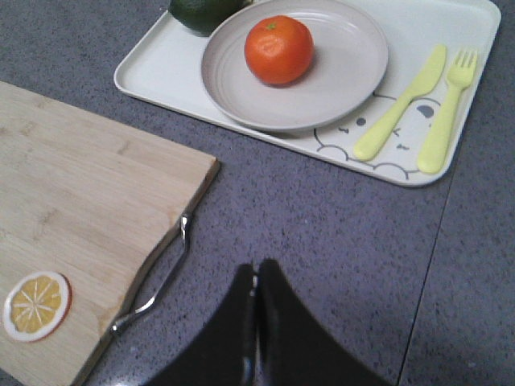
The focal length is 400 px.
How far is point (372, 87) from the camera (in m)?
0.390
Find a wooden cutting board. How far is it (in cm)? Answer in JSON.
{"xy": [97, 190], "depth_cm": 38.3}
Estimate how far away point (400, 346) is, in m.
0.291
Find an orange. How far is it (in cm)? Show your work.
Location: (279, 47)
Opposite edges: (245, 59), (312, 41)
Span in the image = √((312 - 245)² + (59 - 41)²) = 69 px
Real span ≈ 6.9 cm
Depth = focal length · real span / span in the image = 400 · 6.9 / 69 = 40.0 cm
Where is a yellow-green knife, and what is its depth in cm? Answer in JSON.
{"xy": [371, 142], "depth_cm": 37.3}
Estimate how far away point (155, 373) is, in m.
0.306
